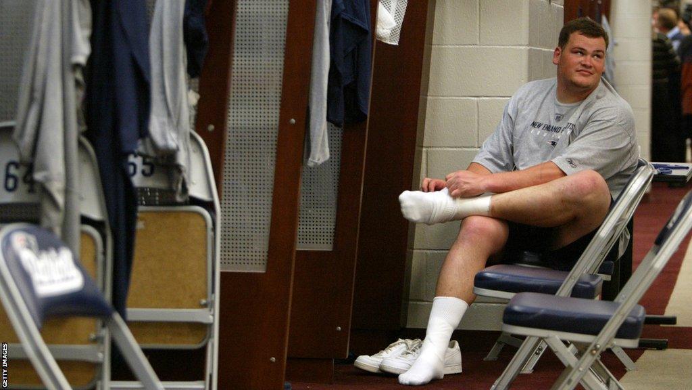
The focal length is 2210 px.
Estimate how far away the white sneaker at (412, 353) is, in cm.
771.9
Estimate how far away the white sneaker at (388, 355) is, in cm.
786.7
